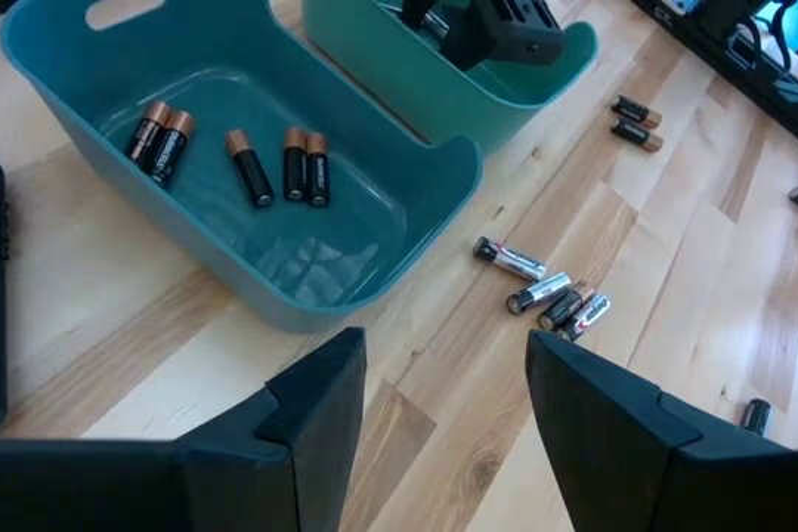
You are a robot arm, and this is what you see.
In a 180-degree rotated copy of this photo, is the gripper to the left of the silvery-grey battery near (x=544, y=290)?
no
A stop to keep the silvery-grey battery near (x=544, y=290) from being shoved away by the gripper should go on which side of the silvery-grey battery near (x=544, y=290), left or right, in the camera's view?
right
